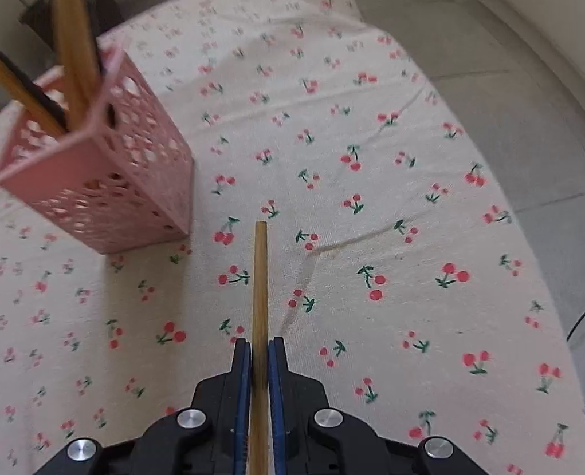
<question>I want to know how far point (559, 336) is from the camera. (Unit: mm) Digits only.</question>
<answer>140</answer>
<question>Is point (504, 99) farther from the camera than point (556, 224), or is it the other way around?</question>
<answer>point (504, 99)</answer>
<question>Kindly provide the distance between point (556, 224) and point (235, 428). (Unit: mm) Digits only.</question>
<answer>540</answer>
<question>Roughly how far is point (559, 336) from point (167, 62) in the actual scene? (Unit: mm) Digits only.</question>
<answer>363</answer>
